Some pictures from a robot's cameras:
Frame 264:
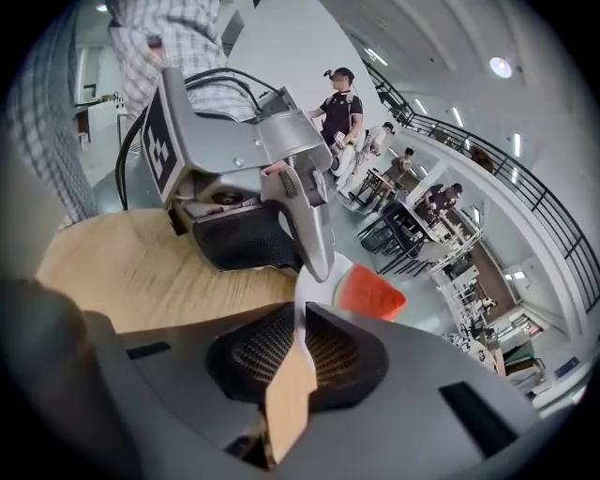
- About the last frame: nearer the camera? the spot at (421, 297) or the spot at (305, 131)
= spot at (305, 131)
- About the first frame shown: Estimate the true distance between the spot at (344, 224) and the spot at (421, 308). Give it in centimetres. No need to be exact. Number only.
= 173
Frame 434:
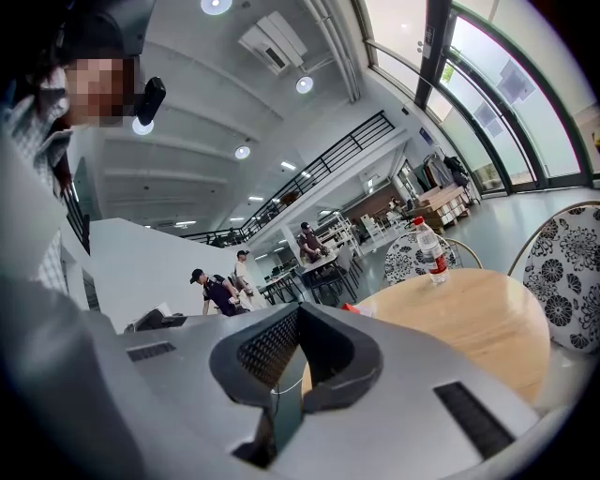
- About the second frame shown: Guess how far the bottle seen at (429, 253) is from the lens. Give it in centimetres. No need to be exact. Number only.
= 34
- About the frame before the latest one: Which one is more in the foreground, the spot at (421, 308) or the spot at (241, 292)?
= spot at (241, 292)
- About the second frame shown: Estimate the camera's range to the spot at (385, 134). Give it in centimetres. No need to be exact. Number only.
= 305
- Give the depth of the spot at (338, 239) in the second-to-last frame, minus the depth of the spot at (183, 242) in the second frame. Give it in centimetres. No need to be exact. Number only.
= -139
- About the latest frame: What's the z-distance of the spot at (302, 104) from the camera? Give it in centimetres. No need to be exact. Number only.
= 396
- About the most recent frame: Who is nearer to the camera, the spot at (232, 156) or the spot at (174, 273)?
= spot at (174, 273)
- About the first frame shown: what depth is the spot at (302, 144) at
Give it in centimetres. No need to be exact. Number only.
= 10
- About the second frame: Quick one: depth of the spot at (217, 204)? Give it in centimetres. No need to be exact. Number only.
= 638
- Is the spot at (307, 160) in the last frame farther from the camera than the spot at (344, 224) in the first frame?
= Yes.
